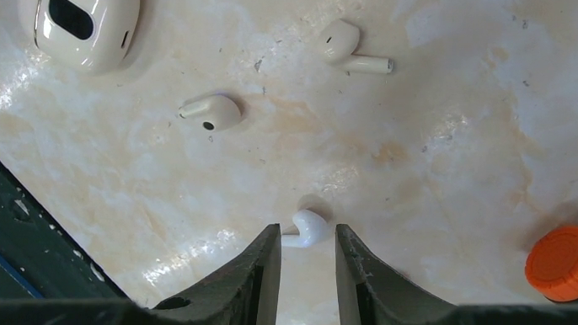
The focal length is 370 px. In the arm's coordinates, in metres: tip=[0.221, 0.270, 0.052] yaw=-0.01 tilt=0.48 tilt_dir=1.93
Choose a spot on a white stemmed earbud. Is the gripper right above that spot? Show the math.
White stemmed earbud: pixel (311, 224)
Where the gripper would land: (323, 189)
Gap right in the picture ~ -0.004 m
Gap up in the picture ~ -0.016 m
Picture right, in the arm's axes = (cos(yaw), sin(yaw)) = (cos(-0.01), sin(-0.01)) = (1.000, -0.010)
Picture up, in the arm's axes = (-sin(yaw), cos(yaw)) = (0.010, 1.000)
Move = gap right * picture right + gap up * picture up = -0.004 * (1.000, -0.010) + (-0.016) * (0.010, 1.000) = (-0.004, -0.016) m
New position = tip + move = (0.221, 0.270) + (-0.004, -0.016) = (0.217, 0.254) m
Distance to move = sqrt((-0.004)**2 + (-0.016)**2) = 0.016 m
Lined up (within 0.02 m)? 0.016 < 0.02, so yes
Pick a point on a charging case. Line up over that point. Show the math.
Charging case: pixel (77, 8)
Where the gripper would land: (323, 189)
Gap right in the picture ~ -0.097 m
Gap up in the picture ~ 0.082 m
Picture right, in the arm's axes = (cos(yaw), sin(yaw)) = (cos(-0.01), sin(-0.01)) = (1.000, -0.010)
Picture up, in the arm's axes = (-sin(yaw), cos(yaw)) = (0.010, 1.000)
Move = gap right * picture right + gap up * picture up = -0.097 * (1.000, -0.010) + 0.082 * (0.010, 1.000) = (-0.096, 0.083) m
New position = tip + move = (0.221, 0.270) + (-0.096, 0.083) = (0.125, 0.353) m
Distance to move = sqrt((-0.096)**2 + 0.083**2) = 0.127 m
Lined up before the move (within 0.02 m)? 0.127 >= 0.02, so no
